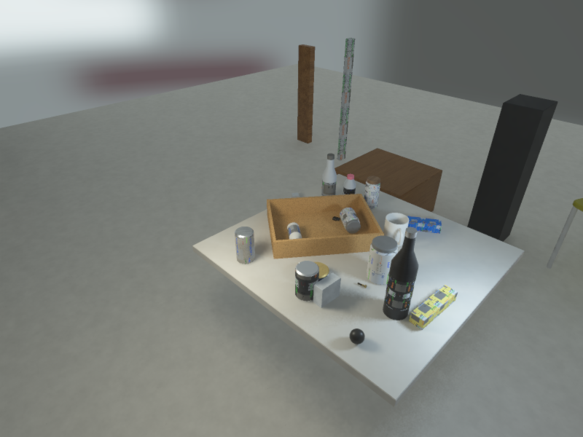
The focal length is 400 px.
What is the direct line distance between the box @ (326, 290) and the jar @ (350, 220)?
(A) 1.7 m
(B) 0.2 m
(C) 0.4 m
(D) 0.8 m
C
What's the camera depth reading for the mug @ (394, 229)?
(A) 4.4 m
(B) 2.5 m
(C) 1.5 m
C
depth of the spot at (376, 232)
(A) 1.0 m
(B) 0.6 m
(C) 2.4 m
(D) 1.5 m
D
